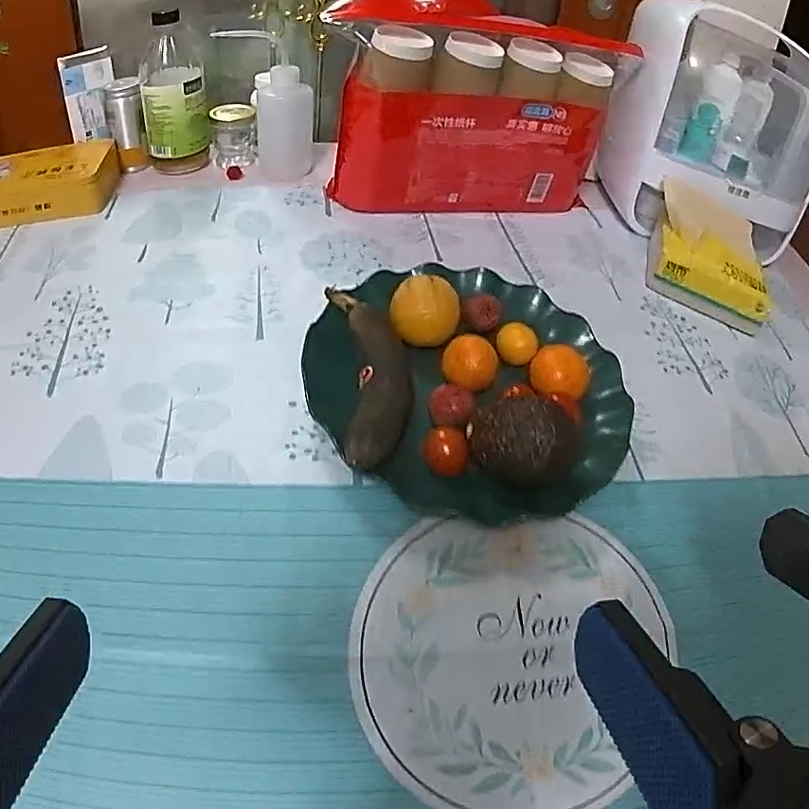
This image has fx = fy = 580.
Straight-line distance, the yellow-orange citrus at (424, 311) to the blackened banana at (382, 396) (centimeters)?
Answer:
8.4 cm.
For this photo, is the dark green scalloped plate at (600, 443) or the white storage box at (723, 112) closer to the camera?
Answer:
The dark green scalloped plate.
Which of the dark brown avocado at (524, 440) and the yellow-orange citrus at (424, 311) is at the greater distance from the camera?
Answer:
The yellow-orange citrus.
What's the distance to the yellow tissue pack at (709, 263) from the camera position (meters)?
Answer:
0.467 m.
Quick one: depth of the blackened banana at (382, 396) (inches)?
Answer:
14.4 in.
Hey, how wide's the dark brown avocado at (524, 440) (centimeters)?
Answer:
6.8 cm.
